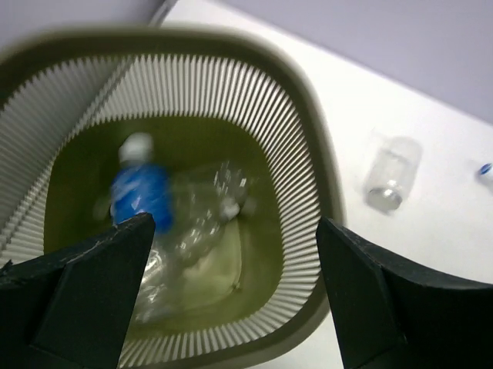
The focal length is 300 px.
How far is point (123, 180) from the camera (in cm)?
36.6
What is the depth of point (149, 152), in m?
0.378
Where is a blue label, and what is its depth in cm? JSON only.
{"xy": [139, 187], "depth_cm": 36.3}
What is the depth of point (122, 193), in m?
0.361
